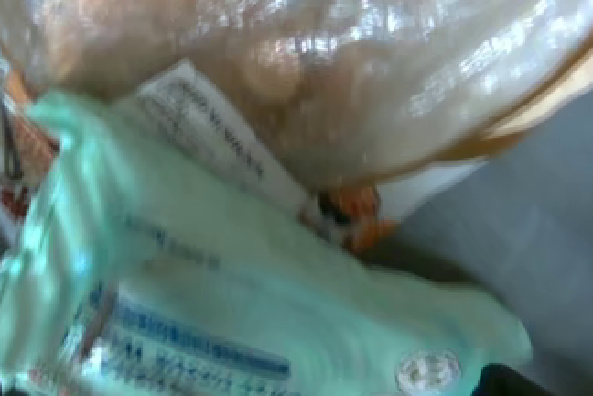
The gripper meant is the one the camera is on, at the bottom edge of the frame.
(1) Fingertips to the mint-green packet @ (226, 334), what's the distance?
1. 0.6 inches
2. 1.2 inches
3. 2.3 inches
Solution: 1
